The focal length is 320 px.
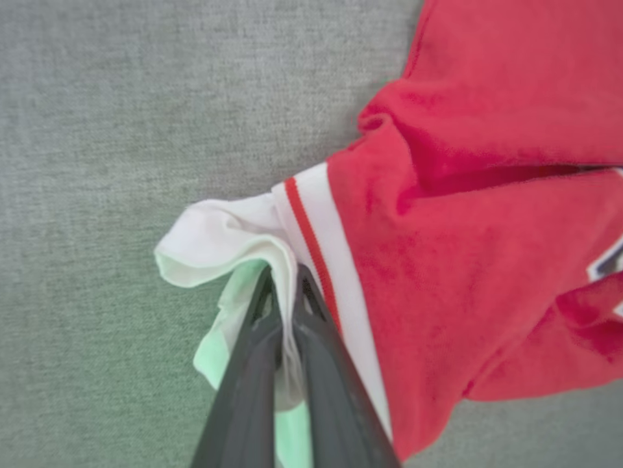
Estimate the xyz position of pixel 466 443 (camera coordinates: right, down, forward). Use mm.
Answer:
(69, 93, 138)

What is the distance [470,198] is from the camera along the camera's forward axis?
4.21 inches

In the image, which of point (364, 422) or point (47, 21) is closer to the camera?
point (364, 422)

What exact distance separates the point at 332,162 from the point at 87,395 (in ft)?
0.381

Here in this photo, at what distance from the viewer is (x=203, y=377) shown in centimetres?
11.0

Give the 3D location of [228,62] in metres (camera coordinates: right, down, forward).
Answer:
(-0.028, -0.057, 0.106)

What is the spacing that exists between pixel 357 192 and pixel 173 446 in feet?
0.374

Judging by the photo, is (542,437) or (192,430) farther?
(542,437)

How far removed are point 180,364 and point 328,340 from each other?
6.6cm

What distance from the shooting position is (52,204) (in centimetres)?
9.6

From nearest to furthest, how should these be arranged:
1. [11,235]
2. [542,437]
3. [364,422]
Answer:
1. [364,422]
2. [11,235]
3. [542,437]

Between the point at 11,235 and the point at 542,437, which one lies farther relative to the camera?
the point at 542,437

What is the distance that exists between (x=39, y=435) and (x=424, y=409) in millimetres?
135

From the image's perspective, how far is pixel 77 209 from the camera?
0.321 ft

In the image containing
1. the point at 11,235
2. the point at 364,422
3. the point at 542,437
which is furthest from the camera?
the point at 542,437

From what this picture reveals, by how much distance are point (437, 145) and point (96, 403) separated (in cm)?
14.7

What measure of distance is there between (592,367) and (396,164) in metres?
0.101

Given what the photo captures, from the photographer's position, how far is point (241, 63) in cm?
10.7

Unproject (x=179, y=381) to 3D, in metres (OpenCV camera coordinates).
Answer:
(-0.047, 0.053, 0.108)

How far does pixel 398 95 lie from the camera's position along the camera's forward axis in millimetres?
112

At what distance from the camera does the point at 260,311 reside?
0.083m

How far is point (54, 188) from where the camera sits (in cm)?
9.6

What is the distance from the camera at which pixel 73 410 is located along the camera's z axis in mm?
101
